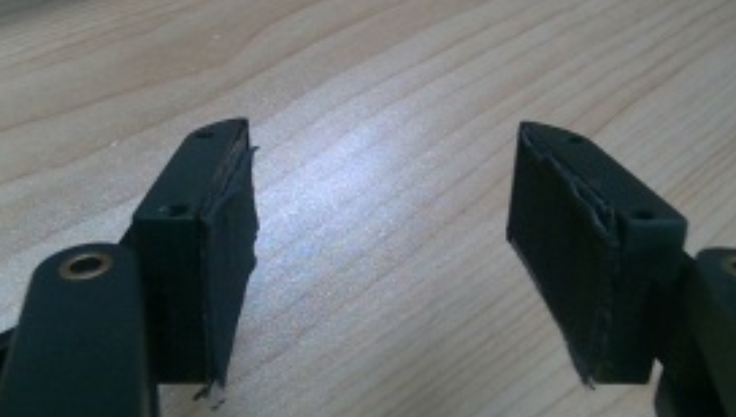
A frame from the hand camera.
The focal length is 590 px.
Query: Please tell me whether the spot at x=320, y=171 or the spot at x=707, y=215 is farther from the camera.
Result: Farther: the spot at x=707, y=215
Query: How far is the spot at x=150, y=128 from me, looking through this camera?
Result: The spot at x=150, y=128 sits about 0.132 meters away.
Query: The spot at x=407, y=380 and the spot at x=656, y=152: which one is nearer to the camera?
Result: Looks like the spot at x=407, y=380.
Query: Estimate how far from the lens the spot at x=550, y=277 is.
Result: About 0.095 meters from the camera.
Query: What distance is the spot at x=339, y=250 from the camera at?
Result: About 0.133 meters from the camera.
